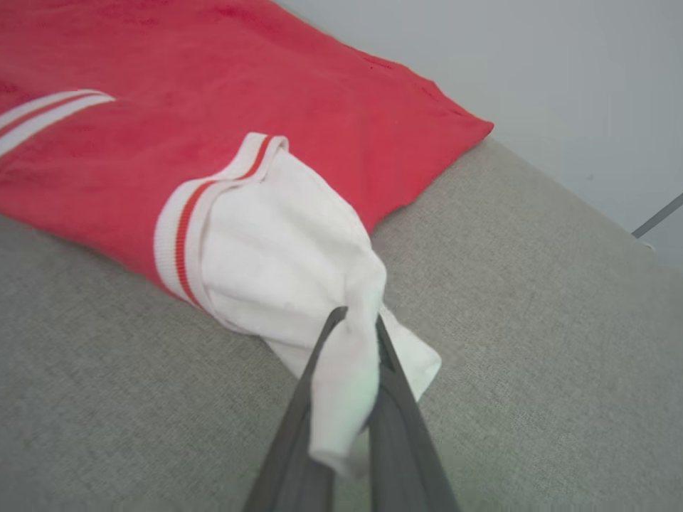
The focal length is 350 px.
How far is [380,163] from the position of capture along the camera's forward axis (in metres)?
0.255

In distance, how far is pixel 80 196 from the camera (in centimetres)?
14.9

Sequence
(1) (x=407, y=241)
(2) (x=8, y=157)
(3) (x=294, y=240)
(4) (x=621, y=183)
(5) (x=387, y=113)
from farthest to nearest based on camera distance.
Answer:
(4) (x=621, y=183) > (5) (x=387, y=113) > (1) (x=407, y=241) > (2) (x=8, y=157) > (3) (x=294, y=240)

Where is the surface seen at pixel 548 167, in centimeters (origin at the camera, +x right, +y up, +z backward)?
(31.4, 13.4, -53.1)

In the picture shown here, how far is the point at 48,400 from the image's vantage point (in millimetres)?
135

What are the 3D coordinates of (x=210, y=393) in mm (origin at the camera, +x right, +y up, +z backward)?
(-56, -59, -147)

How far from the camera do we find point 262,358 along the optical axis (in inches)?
6.29

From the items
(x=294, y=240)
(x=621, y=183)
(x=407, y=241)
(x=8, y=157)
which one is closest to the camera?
(x=294, y=240)

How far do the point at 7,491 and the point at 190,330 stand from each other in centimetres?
8.4

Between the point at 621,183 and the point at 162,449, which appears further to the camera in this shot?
the point at 621,183

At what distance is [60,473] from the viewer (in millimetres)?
122

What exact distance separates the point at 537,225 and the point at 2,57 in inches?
15.30

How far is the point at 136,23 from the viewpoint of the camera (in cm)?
29.6

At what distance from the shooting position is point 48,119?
158 mm

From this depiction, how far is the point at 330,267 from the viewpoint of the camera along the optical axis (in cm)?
11.8

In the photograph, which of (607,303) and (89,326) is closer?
(89,326)

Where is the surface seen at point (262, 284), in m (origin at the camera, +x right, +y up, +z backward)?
(-0.026, -0.010, -0.117)

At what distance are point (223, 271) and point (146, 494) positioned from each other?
90 mm

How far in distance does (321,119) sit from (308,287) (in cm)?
18.2

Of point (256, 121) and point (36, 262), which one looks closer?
point (36, 262)

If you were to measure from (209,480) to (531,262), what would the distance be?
234 mm

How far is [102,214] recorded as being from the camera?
144 millimetres

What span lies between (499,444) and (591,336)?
0.112 m
